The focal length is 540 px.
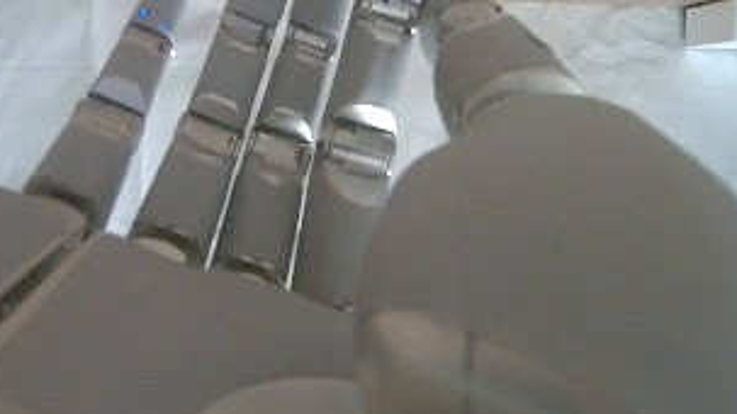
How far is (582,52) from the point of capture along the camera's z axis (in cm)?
66.2

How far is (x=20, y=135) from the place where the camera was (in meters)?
0.546

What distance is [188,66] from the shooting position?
57.3 cm

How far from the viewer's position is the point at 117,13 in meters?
0.551

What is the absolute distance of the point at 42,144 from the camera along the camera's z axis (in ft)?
1.811

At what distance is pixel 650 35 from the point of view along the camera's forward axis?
0.685 m

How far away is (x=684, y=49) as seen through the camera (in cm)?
69.7

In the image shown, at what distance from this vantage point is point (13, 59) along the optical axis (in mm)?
533

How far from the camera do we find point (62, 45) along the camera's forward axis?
54.2 cm
